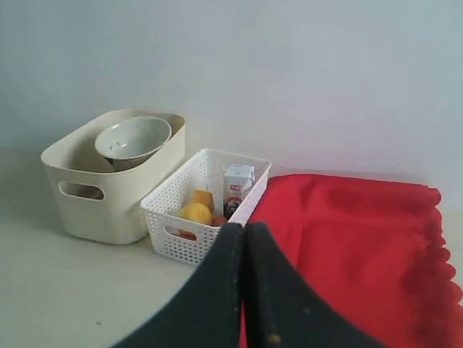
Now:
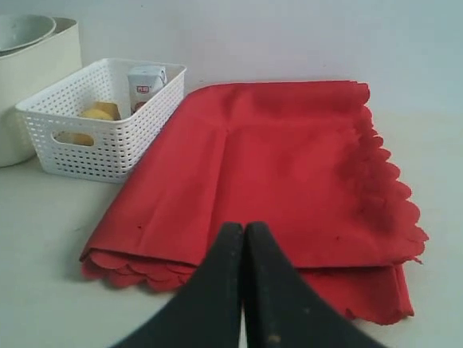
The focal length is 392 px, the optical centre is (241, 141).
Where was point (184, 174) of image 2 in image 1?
hidden
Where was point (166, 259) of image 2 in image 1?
out of view
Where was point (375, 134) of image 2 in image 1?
[444, 244]
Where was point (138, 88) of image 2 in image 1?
[231, 186]
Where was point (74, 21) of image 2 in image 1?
[183, 120]
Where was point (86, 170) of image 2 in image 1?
[187, 257]
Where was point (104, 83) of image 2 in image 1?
[202, 169]
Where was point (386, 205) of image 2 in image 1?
[445, 331]
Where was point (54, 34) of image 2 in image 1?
[169, 139]
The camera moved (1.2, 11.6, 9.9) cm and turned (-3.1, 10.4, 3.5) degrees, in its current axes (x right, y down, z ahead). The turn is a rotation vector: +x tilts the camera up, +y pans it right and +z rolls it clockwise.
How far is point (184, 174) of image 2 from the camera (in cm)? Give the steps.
Match in image 1: hidden, so can't triangulate
Depth by eye ≈ 47.0 cm
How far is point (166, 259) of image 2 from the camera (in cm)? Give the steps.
Match in image 1: out of view, so can't triangulate
Depth by eye ≈ 34.7 cm
